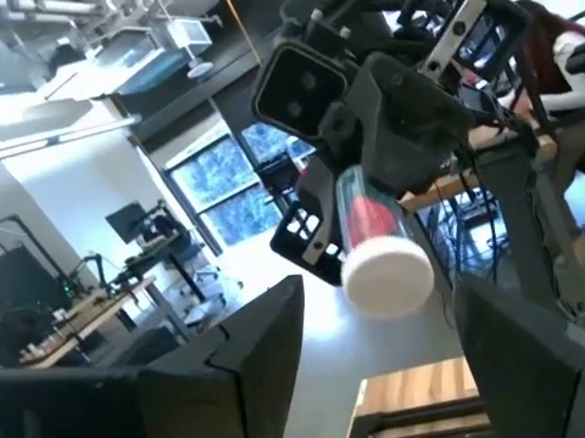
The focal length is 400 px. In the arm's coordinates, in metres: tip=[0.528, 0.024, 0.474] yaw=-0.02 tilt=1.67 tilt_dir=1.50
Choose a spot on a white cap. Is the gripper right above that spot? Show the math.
White cap: pixel (386, 274)
Going straight down, the gripper lands at: (378, 291)
Error right in the image ≈ 0.004 m
Error up in the image ≈ 0.004 m
Image right, in the arm's axes = (cos(yaw), sin(yaw)) = (cos(-0.02), sin(-0.02)) = (1.000, -0.020)
Image up, in the arm's axes = (-sin(yaw), cos(yaw)) = (0.020, 1.000)
Move = error right · image right + error up · image up = 0.004 · (1.000, -0.020) + 0.004 · (0.020, 1.000) = (0.004, 0.004) m
Goal = tip + move = (0.528, 0.024) + (0.004, 0.004) = (0.532, 0.028) m
Distance to move = √(0.004² + 0.004²) = 0.006 m
Lined up (within 0.02 m)? 0.006 < 0.02, so yes
